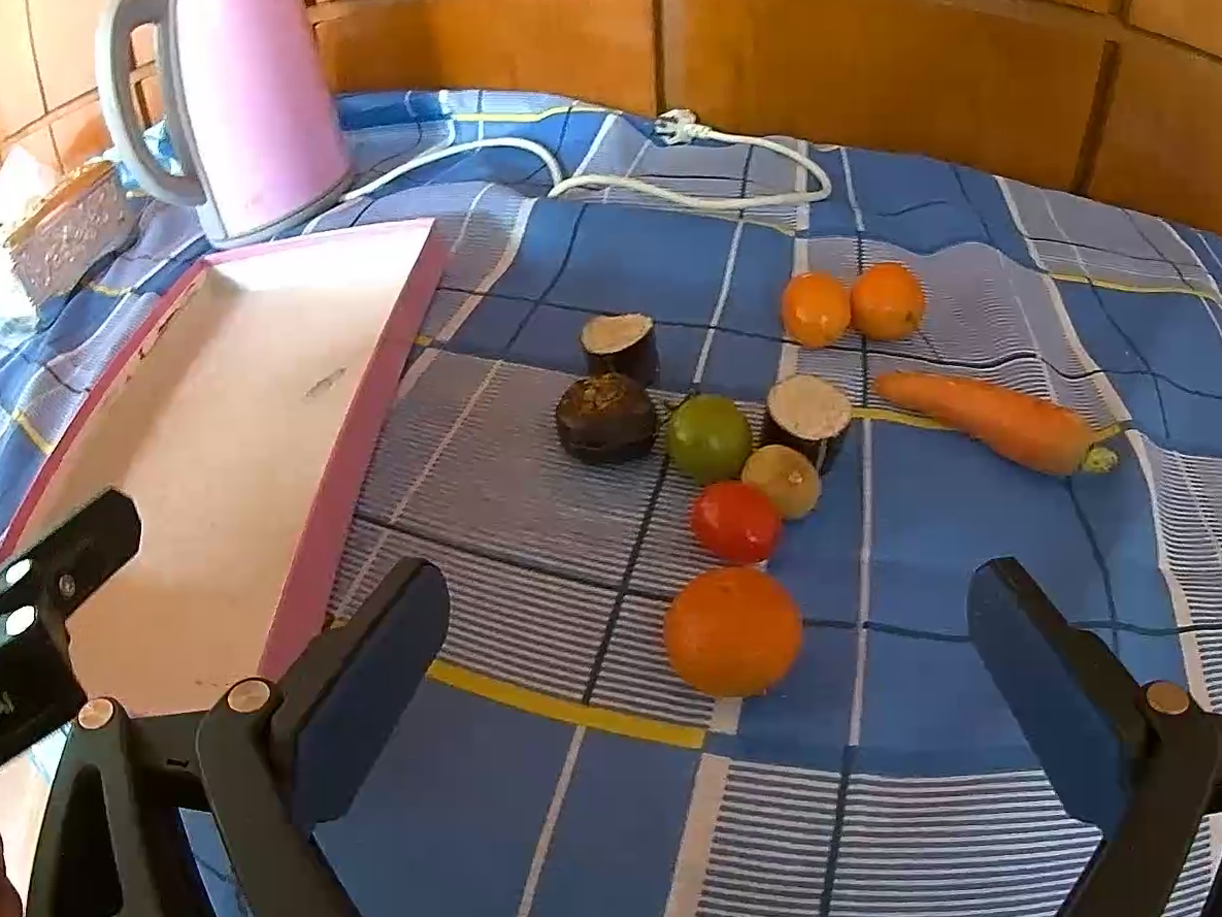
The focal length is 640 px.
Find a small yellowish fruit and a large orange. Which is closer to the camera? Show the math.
Small yellowish fruit: at (782, 481), depth: about 21.9 cm
Large orange: at (731, 631), depth: about 16.2 cm
Compare the depths: 16.2 < 21.9
Closer: large orange
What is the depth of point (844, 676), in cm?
17.7
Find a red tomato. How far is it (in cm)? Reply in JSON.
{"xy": [734, 522], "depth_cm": 20.6}
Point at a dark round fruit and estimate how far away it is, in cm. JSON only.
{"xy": [606, 419], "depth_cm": 24.0}
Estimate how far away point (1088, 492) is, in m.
0.234
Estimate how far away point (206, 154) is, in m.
0.338
